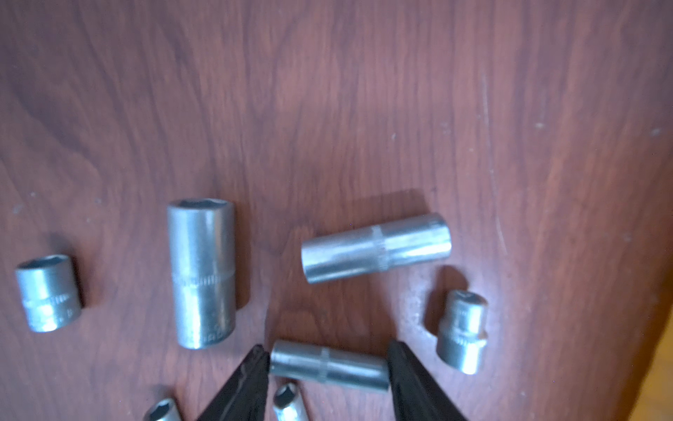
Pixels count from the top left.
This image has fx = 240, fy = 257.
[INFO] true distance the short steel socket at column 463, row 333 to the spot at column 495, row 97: 75 millimetres
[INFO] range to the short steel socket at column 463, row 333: 82 millimetres
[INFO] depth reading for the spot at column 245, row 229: 91 millimetres
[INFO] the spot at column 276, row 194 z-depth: 87 millimetres
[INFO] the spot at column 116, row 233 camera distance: 93 millimetres
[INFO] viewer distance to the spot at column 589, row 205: 83 millimetres
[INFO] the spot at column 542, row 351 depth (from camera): 95 millimetres
